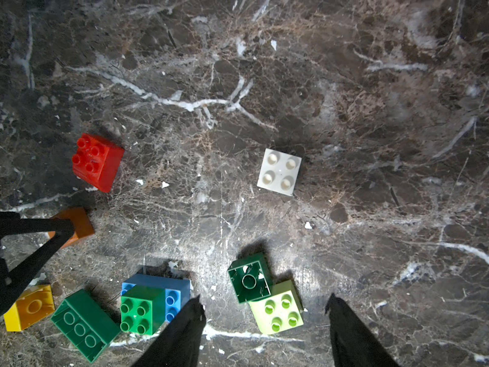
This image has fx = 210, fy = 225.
**Which side of the blue brick at pixel (177, 287), left or right in the image, would need padding to protect it from a sideways knock against the green brick at pixel (277, 311)?**
right

**Suppose the green brick at pixel (277, 311) stays put and the blue brick at pixel (177, 287) gets nudged away from it. Seen from the camera, does the blue brick at pixel (177, 287) slide right or left?**
left

